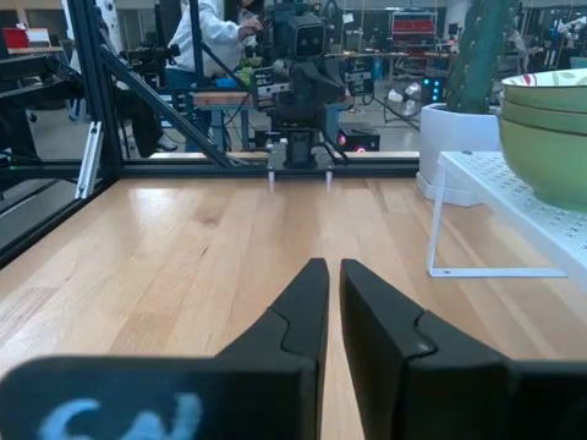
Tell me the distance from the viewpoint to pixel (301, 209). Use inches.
27.2 in.

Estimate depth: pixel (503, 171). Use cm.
35.9 cm.

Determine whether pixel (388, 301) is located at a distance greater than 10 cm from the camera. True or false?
False.

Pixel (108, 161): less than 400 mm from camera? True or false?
False.

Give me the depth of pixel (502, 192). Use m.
0.314 m.

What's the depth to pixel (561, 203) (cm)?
27.2 cm.

